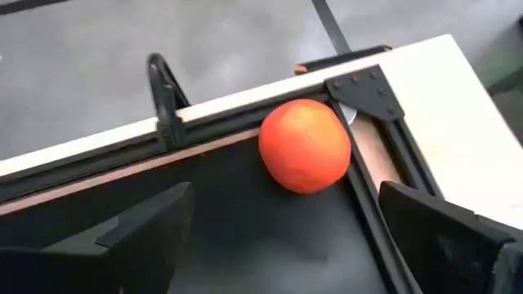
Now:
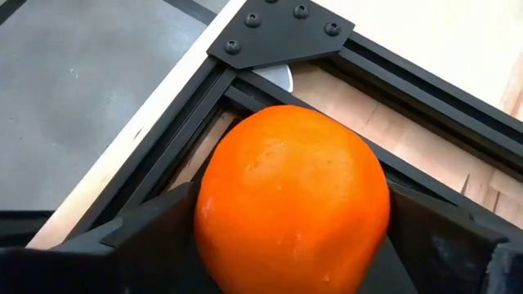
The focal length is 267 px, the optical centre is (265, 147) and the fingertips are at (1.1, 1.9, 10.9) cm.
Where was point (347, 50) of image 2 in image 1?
[392, 125]
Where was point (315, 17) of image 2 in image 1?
[387, 98]
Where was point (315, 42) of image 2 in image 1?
[378, 109]
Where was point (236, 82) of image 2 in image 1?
[327, 102]
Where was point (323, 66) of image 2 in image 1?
[375, 123]
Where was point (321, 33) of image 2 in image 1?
[384, 108]
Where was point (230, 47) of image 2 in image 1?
[336, 85]
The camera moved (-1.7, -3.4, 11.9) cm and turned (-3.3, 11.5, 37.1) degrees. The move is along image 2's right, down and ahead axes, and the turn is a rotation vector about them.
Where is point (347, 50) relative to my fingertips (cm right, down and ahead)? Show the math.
In image 1: (392, 125)
Lens distortion: small
Without the rotation = (392, 125) rotated by (3.3, -11.5, -37.1) degrees = (295, 60)
Disparity in x = 295 − 347 = -52 px
Pixels from centre = 295 − 265 = 30 px
Depth = (focal length × move right − pixels from centre × move ahead) / disparity = (267 × (-1.7) − 30 × 11.9) / (-52) = (-453.9 − 357) / (-52) = -810.9 / (-52) = 15.6 cm
Right of the camera = (x − centre x) × depth / focal length = (347 − 265) × 15.6 / 267 = 4.8 cm
Down from the camera = (y − centre y) × depth / focal length = (50 − 147) × 15.6 / 267 = -5.7 cm
From the fingertips = (right, down, depth) − fingertips = (4.8, -5.7, 15.6) − (1.1, 1.9, 10.9) = (3.7, -7.6, 4.7) cm
If I closed now, would that point be between the fingertips? no
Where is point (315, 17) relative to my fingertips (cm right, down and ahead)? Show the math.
In image 1: (387, 98)
Lens distortion: small
Without the rotation = (387, 98) rotated by (3.3, -11.5, -37.1) degrees = (276, 40)
Disparity in x = 276 − 315 = -39 px
Pixels from centre = 276 − 265 = 11 px
Depth = (focal length × move right − pixels from centre × move ahead) / disparity = (267 × (-1.7) − 11 × 11.9) / (-39) = (-453.9 − 130.9) / (-39) = -584.8 / (-39) = 15.0 cm
Right of the camera = (x − centre x) × depth / focal length = (315 − 265) × 15.0 / 267 = 2.8 cm
Down from the camera = (y − centre y) × depth / focal length = (17 − 147) × 15.0 / 267 = -7.3 cm
From the fingertips = (right, down, depth) − fingertips = (2.8, -7.3, 15.0) − (1.1, 1.9, 10.9) = (1.7, -9.2, 4.1) cm
If I closed now, would that point be between the fingertips? no
